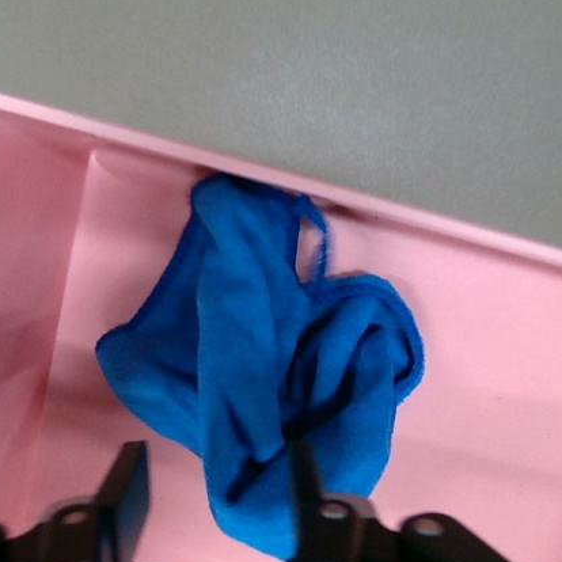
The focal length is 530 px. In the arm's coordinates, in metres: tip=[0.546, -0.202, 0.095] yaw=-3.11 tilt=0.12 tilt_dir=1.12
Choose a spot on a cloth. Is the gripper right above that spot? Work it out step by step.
Cloth: pixel (240, 360)
Spot straight below the gripper: (224, 426)
Gap right in the picture ~ 0.006 m
Gap up in the picture ~ 0.020 m
Picture right, in the arm's axes = (cos(yaw), sin(yaw)) = (cos(-3.11), sin(-3.11)) = (-1.000, -0.032)
Picture up, in the arm's axes = (-sin(yaw), cos(yaw)) = (0.032, -1.000)
Move = gap right * picture right + gap up * picture up = 0.006 * (-1.000, -0.032) + 0.020 * (0.032, -1.000) = (-0.005, -0.020) m
Goal = tip + move = (0.546, -0.202) + (-0.005, -0.020) = (0.541, -0.222) m
Distance to move = sqrt((-0.005)**2 + (-0.020)**2) = 0.021 m
Lined up (within 0.02 m)? 0.021 >= 0.02, so no
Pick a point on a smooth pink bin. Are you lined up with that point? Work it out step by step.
Smooth pink bin: pixel (53, 215)
Spot straight below the gripper: (224, 426)
Gap right in the picture ~ -0.074 m
Gap up in the picture ~ 0.073 m
Picture right, in the arm's axes = (cos(yaw), sin(yaw)) = (cos(-3.11), sin(-3.11)) = (-1.000, -0.032)
Picture up, in the arm's axes = (-sin(yaw), cos(yaw)) = (0.032, -1.000)
Move = gap right * picture right + gap up * picture up = -0.074 * (-1.000, -0.032) + 0.073 * (0.032, -1.000) = (0.076, -0.071) m
Goal = tip + move = (0.546, -0.202) + (0.076, -0.071) = (0.622, -0.273) m
Distance to move = sqrt(0.076**2 + (-0.071)**2) = 0.104 m
Lined up (within 0.02 m)? 0.104 >= 0.02, so no
